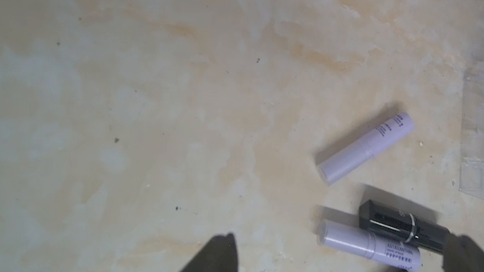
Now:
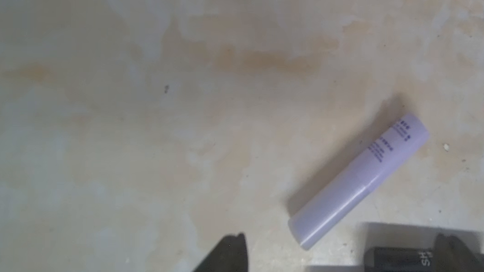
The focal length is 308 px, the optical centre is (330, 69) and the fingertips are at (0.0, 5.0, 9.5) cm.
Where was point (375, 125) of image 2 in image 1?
[379, 117]
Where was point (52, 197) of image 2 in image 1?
[171, 111]
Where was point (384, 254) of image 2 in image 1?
[376, 204]
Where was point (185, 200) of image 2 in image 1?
[252, 136]
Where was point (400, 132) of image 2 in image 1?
[397, 120]
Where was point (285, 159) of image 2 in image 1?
[319, 125]
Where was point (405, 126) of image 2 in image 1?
[400, 118]
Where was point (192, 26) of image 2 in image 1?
[282, 26]
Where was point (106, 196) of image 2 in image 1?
[204, 120]
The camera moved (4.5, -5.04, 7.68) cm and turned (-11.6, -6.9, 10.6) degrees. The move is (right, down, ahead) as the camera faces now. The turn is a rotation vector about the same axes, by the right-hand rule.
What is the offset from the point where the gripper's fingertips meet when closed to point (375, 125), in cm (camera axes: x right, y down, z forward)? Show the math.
In image 1: (379, 117)
Lens distortion: small
Corrected for the turn = (379, 117) rotated by (11.6, 6.9, -10.6) degrees = (420, 41)
Shift in y = 41 − 125 = -84 px
Pixels from centre = 41 − 69 = -28 px
Depth = (focal length × move down − pixels from centre × move ahead) / shift = (308 × (-5.04) − (-28) × 7.68) / (-84) = (-1552.32 − (-215.04)) / (-84) = -1337.28 / (-84) = 15.9 cm
Right of the camera ≈ 2.3 cm
Down from the camera ≈ 2.7 cm
Offset = (right, down, depth) − fingertips = (2.3, 2.7, 15.9) − (0.0, 5.0, 9.5) = (2.3, -2.3, 6.4) cm
Would the fingertips close on that exact spot? no
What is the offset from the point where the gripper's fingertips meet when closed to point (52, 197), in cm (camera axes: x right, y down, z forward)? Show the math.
In image 1: (171, 111)
Lens distortion: small
Corrected for the turn = (171, 111) rotated by (11.6, 6.9, -10.6) degrees = (221, 71)
Shift in x = 221 − 52 = 169 px
Pixels from centre = 221 − 330 = -109 px
Depth = (focal length × move right − pixels from centre × move ahead) / shift = (308 × 4.5 − (-109) × 7.68) / 169 = (1386 − (-837.12)) / 169 = 2223.12 / 169 = 13.2 cm
Right of the camera ≈ -12.0 cm
Down from the camera ≈ 5.1 cm
Offset = (right, down, depth) − fingertips = (-12.0, 5.1, 13.2) − (0.0, 5.0, 9.5) = (-12.0, 0.1, 3.7) cm
Would the fingertips close on that exact spot? no
